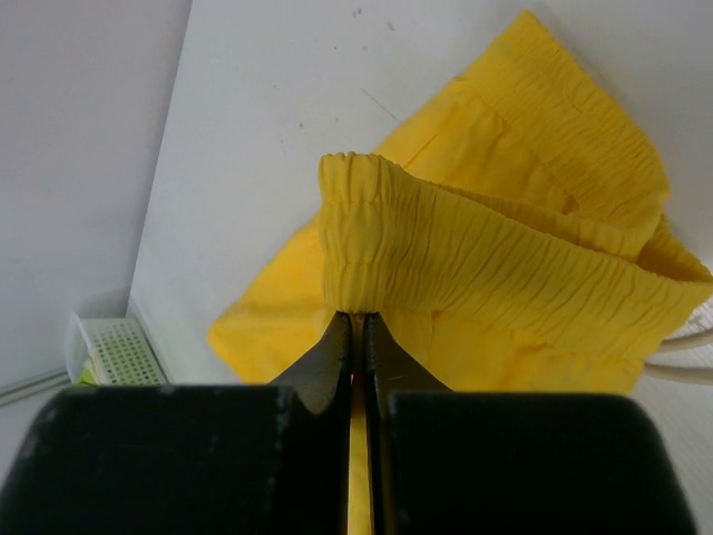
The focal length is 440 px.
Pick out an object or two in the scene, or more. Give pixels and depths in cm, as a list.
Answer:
- basket [110, 352]: 81.7 cm
- gathered waistband [447, 258]: 19.7 cm

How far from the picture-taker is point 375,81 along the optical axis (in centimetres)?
36.1

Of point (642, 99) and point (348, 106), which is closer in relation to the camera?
point (642, 99)

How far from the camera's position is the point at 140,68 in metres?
0.535

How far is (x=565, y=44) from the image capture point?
26.1 cm

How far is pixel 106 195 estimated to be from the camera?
0.661 m

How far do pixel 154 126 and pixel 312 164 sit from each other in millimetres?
316

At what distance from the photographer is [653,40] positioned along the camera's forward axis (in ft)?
0.760

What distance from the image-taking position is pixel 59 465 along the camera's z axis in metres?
0.037

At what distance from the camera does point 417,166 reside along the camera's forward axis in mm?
329

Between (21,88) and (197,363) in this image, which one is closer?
(21,88)

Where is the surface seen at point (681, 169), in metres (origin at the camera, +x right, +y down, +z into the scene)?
(0.189, -0.062, 0.235)

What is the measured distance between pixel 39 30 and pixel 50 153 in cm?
16.0

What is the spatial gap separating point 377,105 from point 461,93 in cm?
8.8

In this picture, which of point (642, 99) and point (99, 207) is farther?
point (99, 207)

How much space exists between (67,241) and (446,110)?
2.125 ft

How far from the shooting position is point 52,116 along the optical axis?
0.519m

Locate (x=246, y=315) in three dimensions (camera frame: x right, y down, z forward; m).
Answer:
(-0.130, 0.048, 0.559)
